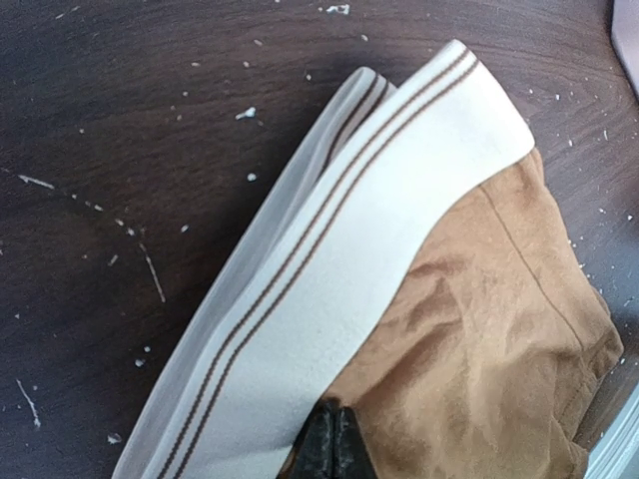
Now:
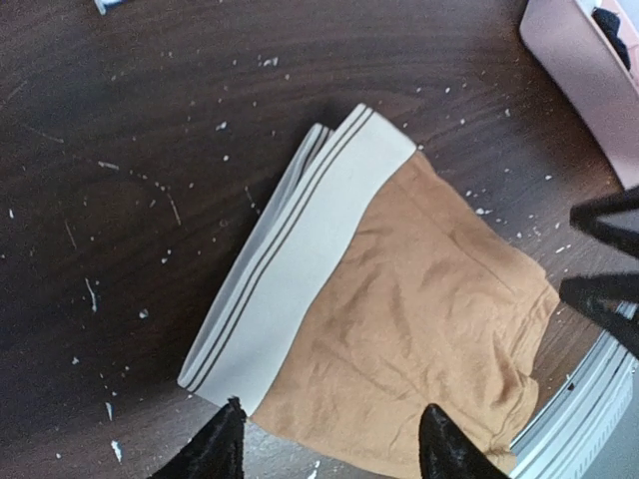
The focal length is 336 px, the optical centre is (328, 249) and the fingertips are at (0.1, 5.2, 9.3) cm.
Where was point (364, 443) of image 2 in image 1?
out of view
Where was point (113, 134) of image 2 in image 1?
[45, 119]
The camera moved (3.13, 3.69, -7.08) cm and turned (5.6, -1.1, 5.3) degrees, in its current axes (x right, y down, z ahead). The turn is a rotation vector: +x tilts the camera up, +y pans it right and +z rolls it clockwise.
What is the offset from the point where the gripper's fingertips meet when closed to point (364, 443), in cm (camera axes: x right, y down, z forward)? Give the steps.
Same point in image 1: out of view, so can't triangulate
Depth by eye ≈ 15.6 cm
Right of the camera ≈ 1.9 cm
Down from the camera ≈ 10.2 cm
From the fingertips = (right, down, depth) − fingertips = (1.9, 10.2, 15.6) − (0.1, 5.2, 9.3) = (1.8, 5.0, 6.3) cm
Would the fingertips close on that exact spot? no
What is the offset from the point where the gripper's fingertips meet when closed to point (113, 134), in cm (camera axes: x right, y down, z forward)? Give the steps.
Same point in image 1: (45, 119)
Lens distortion: too large to triangulate
Depth by eye ≈ 13.9 cm
Right of the camera ≈ -10.9 cm
Down from the camera ≈ -5.8 cm
From the fingertips = (right, down, depth) − fingertips = (-10.9, -5.8, 13.9) − (0.1, 5.2, 9.3) = (-11.0, -11.0, 4.6) cm
Would the fingertips close on that exact spot? no
